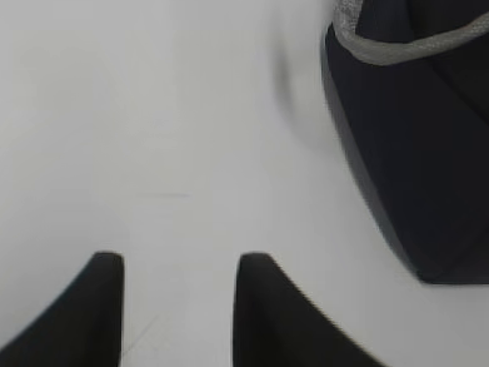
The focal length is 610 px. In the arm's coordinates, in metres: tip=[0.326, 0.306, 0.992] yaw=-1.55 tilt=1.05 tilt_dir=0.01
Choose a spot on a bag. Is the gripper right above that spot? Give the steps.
Bag: pixel (462, 109)
Where the gripper would land: below the picture
Error right in the picture: about 0.157 m
Error up in the picture: about 0.181 m
Picture right, in the arm's axes = (cos(yaw), sin(yaw)) = (cos(-1.55), sin(-1.55)) = (0.021, -1.000)
Picture up, in the arm's axes = (-sin(yaw), cos(yaw)) = (1.000, 0.021)
Move = error right * picture right + error up * picture up = 0.157 * (0.021, -1.000) + 0.181 * (1.000, 0.021) = (0.184, -0.153) m
New position = tip + move = (0.326, 0.306) + (0.184, -0.153) = (0.510, 0.153) m
Distance to move = sqrt(0.184^2 + (-0.153)^2) = 0.239 m
Lined up (within 0.02 m)? 0.239 >= 0.02, so no
